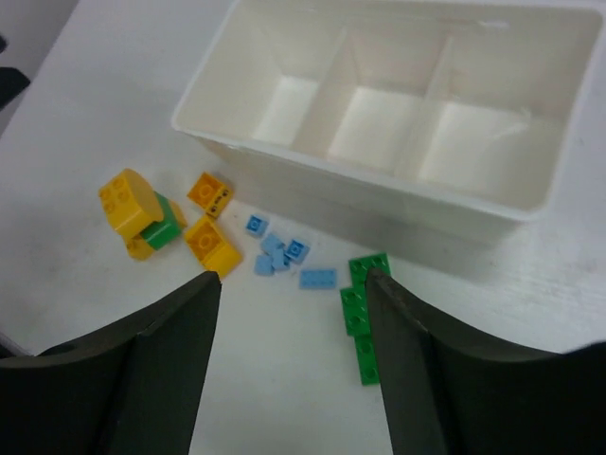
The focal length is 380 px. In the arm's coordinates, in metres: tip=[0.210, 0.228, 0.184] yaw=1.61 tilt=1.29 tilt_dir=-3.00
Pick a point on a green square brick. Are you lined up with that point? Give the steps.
Green square brick: pixel (163, 231)
Going straight down, the gripper lands at: (362, 323)
Gap right in the picture ≈ -0.181 m
Gap up in the picture ≈ 0.096 m
Picture right, in the arm's axes = (cos(yaw), sin(yaw)) = (cos(1.61), sin(1.61)) = (-0.039, 0.999)
Picture up, in the arm's axes = (-sin(yaw), cos(yaw)) = (-0.999, -0.039)
Move = gap right × picture right + gap up × picture up = -0.181 × (-0.039, 0.999) + 0.096 × (-0.999, -0.039) = (-0.089, -0.185) m
Target = tip + move = (0.210, 0.228) + (-0.089, -0.185) = (0.121, 0.043) m
Distance to move = √((-0.089)² + (-0.185)²) = 0.205 m
Lined up (within 0.02 m)? 0.205 ≥ 0.02, so no
